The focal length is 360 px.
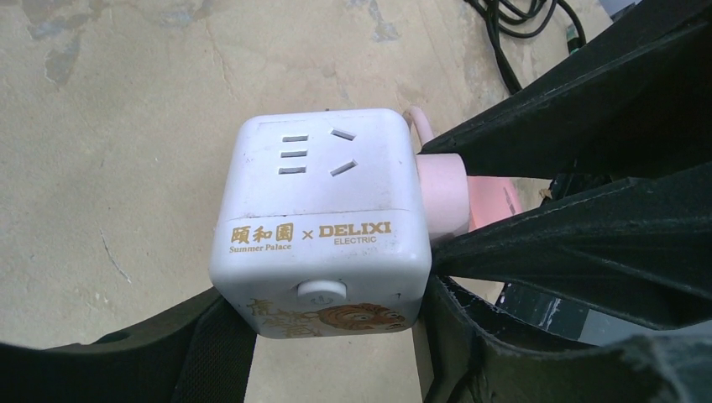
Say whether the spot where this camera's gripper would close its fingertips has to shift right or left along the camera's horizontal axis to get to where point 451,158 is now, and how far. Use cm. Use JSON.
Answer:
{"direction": "right", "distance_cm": 3.7}

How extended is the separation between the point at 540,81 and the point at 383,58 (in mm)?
234

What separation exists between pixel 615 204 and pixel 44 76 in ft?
0.941

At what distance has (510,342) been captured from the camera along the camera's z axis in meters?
0.067

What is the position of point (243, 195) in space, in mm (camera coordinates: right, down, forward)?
(-31, -2, 95)

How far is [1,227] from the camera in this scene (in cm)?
19.2

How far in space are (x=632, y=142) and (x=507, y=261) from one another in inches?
2.53

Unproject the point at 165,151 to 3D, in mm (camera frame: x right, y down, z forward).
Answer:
(-128, -35, 233)

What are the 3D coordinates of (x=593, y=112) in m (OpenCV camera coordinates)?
(0.073, -0.029, 0.112)

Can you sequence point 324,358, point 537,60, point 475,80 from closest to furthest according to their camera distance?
point 324,358 → point 475,80 → point 537,60

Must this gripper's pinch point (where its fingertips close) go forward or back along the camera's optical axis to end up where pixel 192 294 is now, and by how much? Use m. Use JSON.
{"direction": "forward", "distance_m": 0.081}

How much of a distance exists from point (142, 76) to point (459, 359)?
0.830 ft

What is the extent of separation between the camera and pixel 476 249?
0.106m

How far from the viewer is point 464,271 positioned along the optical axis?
11.6cm

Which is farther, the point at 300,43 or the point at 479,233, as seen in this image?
the point at 300,43

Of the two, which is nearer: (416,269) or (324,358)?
(416,269)

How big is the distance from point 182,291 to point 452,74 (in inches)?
12.10

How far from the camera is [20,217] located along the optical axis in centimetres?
19.6

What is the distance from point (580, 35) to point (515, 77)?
15.4cm

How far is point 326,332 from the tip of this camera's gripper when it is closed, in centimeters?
3.4

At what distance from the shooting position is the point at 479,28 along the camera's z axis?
39.1 centimetres

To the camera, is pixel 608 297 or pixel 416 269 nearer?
pixel 416 269

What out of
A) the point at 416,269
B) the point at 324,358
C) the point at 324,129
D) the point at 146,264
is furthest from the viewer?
the point at 324,358

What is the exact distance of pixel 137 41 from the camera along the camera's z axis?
0.771 feet

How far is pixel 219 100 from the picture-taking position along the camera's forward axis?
25.4 cm

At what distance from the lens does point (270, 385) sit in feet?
0.794

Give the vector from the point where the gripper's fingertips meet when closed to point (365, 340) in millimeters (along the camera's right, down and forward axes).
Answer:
(11, 81, 130)
